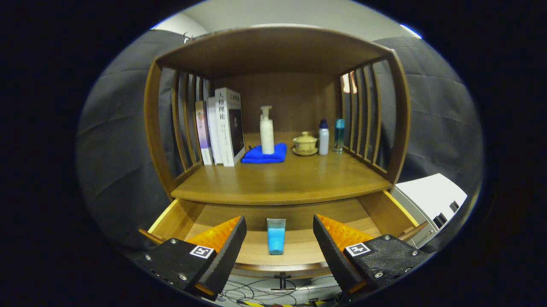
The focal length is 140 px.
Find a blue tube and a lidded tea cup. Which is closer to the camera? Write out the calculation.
Blue tube: at (276, 236), depth ≈ 25.2 cm
Lidded tea cup: at (305, 143), depth ≈ 44.7 cm
Depths: 25.2 < 44.7
Closer: blue tube
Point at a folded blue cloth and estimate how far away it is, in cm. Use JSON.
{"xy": [265, 158], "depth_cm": 42.8}
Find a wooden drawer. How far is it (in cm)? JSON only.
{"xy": [177, 217], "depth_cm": 23.8}
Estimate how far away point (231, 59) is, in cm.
27.1
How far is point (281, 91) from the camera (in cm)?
48.5
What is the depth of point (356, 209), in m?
0.326
